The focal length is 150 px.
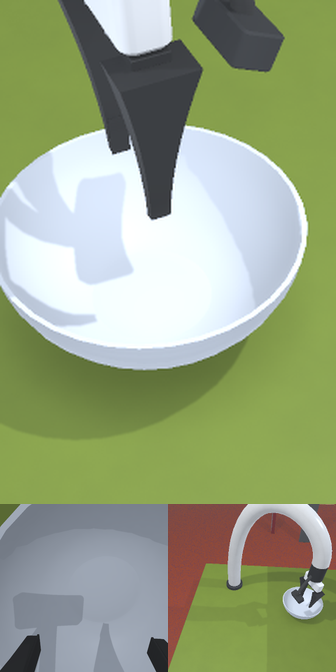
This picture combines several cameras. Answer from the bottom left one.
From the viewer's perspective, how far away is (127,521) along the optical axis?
121 millimetres

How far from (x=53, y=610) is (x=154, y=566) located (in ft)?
0.36

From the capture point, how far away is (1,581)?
104mm

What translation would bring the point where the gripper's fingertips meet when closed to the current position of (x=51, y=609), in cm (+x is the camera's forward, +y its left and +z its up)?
(7.2, 4.0, 0.9)

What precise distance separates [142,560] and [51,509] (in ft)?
0.33

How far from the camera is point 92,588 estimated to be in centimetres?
16.1

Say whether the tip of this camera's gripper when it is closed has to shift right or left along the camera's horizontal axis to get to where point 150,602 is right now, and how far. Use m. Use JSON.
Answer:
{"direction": "right", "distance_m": 0.067}

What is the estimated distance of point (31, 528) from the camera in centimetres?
9.4

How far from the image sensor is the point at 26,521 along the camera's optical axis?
0.272ft

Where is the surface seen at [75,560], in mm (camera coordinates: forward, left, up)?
(146, 8, 27)

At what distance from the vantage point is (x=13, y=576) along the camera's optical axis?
11.3 cm

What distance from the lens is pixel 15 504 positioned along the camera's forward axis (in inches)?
5.08

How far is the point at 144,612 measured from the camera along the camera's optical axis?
173 millimetres

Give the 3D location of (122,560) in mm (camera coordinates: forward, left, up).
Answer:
(151, -38, 27)

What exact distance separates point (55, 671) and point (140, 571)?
0.13 m

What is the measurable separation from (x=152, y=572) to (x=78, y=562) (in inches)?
2.99

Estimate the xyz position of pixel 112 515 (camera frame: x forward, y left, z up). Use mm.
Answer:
(115, -21, 55)

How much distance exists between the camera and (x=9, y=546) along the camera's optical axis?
91 millimetres

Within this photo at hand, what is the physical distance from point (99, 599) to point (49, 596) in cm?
5.4

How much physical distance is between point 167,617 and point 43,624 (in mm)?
130
